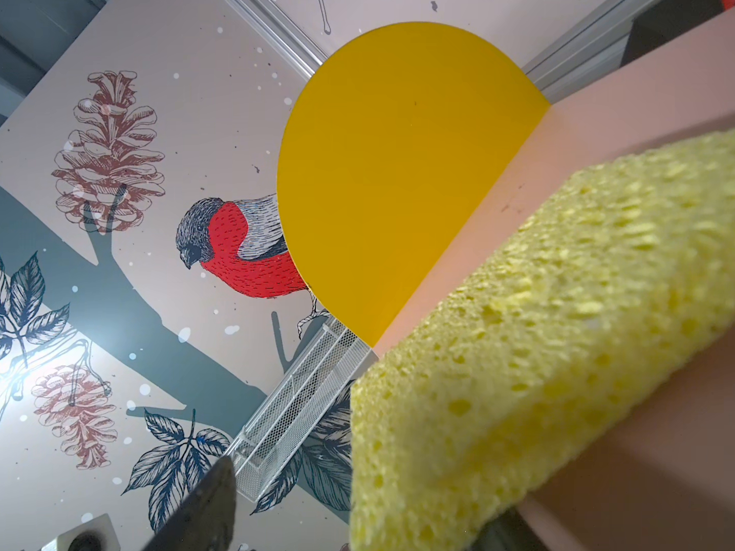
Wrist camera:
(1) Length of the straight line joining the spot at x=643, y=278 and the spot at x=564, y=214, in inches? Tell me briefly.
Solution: Just about 1.7 in.
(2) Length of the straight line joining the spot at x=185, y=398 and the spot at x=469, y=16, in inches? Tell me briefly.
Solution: Just about 25.1 in.
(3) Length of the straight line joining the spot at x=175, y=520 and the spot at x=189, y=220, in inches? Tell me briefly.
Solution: Just about 22.3 in.
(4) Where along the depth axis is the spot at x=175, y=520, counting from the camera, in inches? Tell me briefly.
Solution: Somewhere near 2.7 in.
